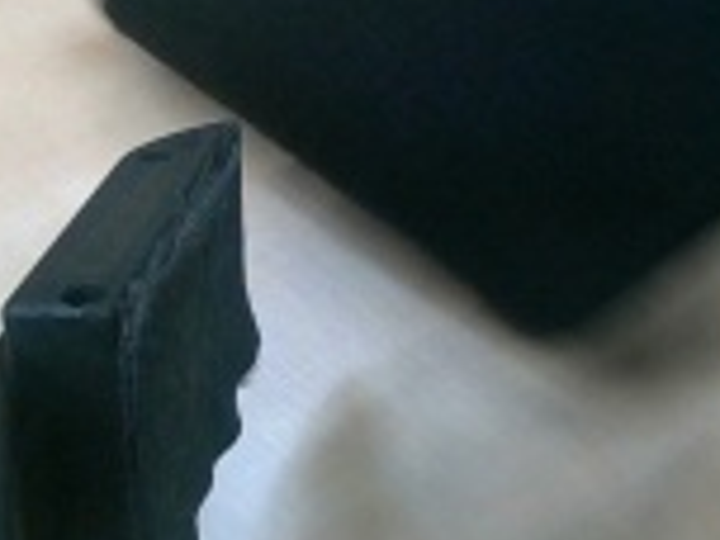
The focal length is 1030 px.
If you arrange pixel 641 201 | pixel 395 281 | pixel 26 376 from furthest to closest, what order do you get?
pixel 395 281 → pixel 641 201 → pixel 26 376

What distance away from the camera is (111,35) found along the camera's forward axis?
6.08 inches

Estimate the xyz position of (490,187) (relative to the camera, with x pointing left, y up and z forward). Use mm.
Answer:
(-14, 9, 109)

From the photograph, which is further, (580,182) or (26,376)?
(580,182)

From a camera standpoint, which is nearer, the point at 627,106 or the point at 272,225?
the point at 627,106

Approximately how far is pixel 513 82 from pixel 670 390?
41 millimetres

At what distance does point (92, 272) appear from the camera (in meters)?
0.076

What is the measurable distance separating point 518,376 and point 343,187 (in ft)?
0.102

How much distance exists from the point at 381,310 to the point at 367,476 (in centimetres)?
2.0

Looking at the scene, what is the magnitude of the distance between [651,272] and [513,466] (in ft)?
0.095

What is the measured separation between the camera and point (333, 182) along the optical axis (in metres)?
0.125

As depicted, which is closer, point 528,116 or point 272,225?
point 528,116

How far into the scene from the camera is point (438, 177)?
113mm

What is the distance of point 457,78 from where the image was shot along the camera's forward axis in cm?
11.4

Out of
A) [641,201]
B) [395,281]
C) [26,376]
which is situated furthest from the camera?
[395,281]

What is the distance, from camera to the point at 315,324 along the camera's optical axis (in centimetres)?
13.1

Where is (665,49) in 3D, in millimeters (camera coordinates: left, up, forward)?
(-35, 25, 114)

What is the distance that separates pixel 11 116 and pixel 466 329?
7.6 cm

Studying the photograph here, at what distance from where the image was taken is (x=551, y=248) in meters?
0.107

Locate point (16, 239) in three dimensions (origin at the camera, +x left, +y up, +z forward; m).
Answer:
(0.046, 0.004, 0.142)

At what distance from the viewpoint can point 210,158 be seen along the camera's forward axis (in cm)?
9.5

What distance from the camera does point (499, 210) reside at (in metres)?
0.109

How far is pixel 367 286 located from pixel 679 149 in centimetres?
4.3
